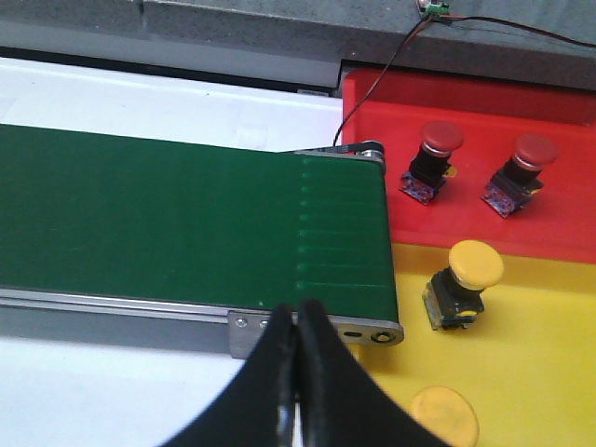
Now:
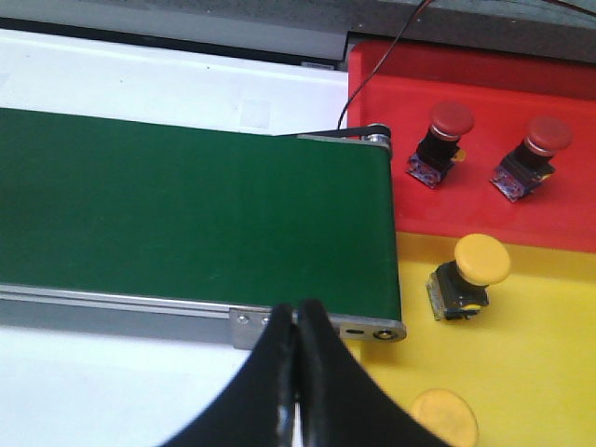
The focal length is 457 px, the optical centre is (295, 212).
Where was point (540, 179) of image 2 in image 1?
[529, 193]
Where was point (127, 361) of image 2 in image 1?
[123, 371]
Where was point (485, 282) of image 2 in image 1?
[480, 286]
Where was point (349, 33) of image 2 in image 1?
[343, 61]
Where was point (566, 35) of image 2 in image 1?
[548, 62]
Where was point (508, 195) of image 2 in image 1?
[500, 210]
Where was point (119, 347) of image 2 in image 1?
[116, 357]
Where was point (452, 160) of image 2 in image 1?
[443, 177]
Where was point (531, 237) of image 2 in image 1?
[523, 247]
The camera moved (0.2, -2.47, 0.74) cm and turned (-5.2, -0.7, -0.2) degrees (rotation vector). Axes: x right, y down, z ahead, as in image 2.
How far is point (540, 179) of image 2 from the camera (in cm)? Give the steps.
Match in image 1: (529, 193)
Lens distortion: small
Without the rotation = (529, 193) rotated by (5.2, 0.7, 0.2) degrees = (538, 152)
Parallax in y = 152 - 179 = -27 px
Pixels from centre = 152 - 212 = -60 px
Depth = (focal length · move down - pixels from centre · move ahead) / parallax = (457 · (-2.47) - (-60) · 0.74) / (-27) = (-1128.79 - (-44.4)) / (-27) = -1084.39 / (-27) = 40.2 cm
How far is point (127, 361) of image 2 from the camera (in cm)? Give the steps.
Match in image 1: (123, 371)
Lens distortion: small
Without the rotation = (123, 371) rotated by (5.2, 0.7, 0.2) degrees = (133, 325)
Parallax in y = 325 - 361 = -36 px
Pixels from centre = 325 - 212 = 113 px
Depth = (focal length · move down - pixels from centre · move ahead) / parallax = (457 · (-2.47) - 113 · 0.74) / (-36) = (-1128.79 - 83.62) / (-36) = -1212.41 / (-36) = 33.7 cm
